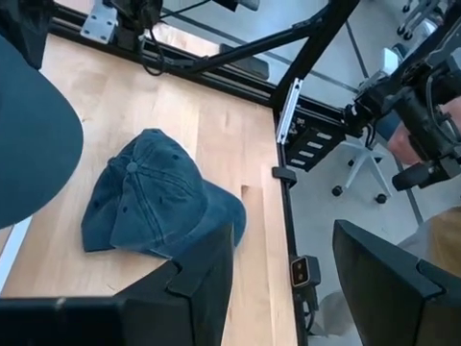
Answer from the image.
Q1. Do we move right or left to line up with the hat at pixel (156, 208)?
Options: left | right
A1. left

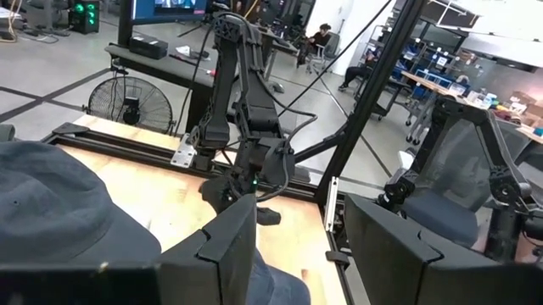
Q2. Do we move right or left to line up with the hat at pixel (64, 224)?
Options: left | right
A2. left

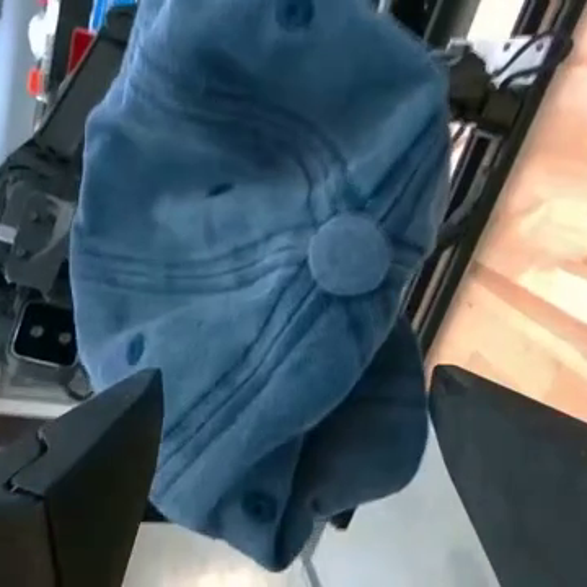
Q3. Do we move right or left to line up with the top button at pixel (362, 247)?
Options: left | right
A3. right

